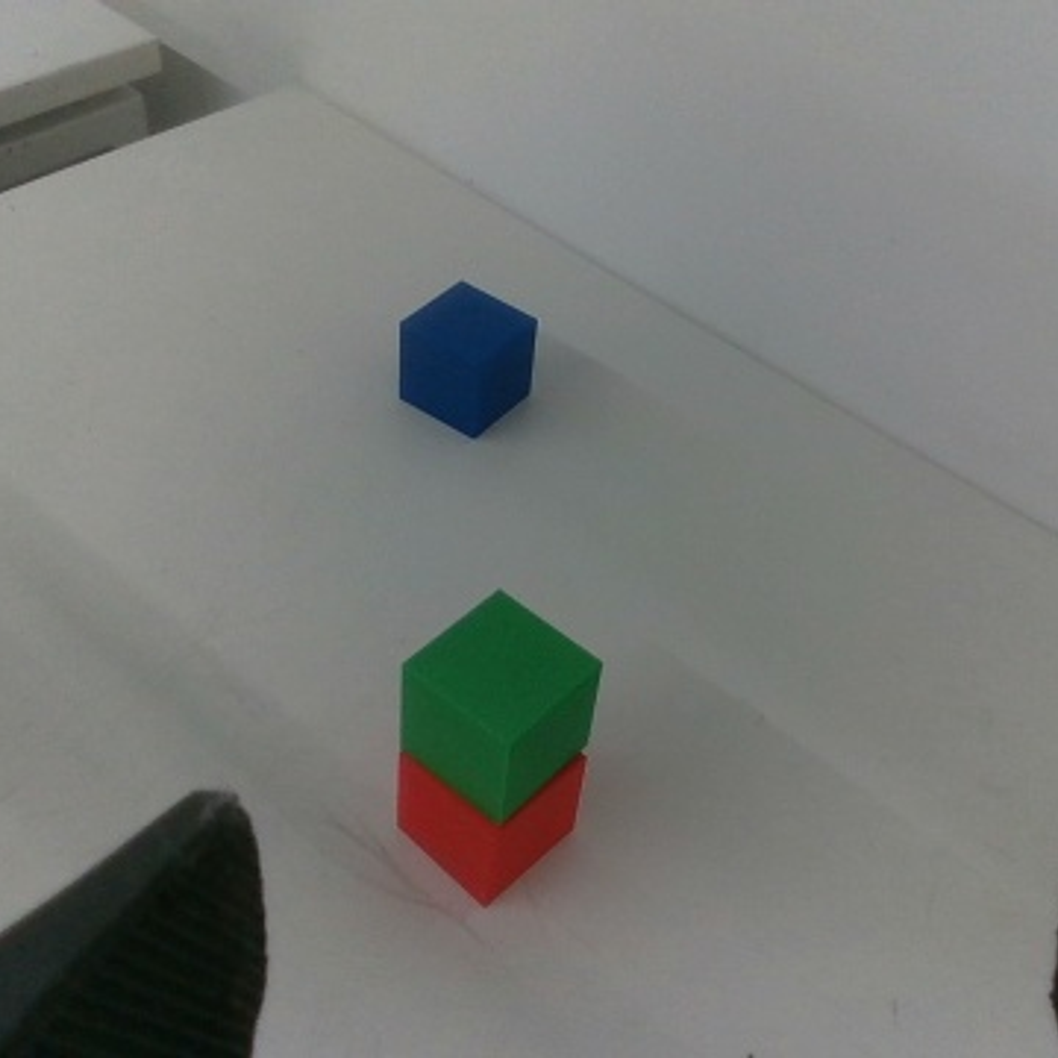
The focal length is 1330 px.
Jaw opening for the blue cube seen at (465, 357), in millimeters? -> about 81 millimeters
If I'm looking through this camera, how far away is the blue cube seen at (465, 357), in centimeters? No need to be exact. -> about 67 centimeters
